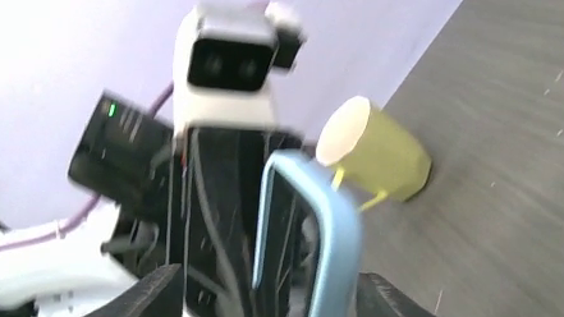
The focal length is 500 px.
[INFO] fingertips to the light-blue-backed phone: 3.3 cm
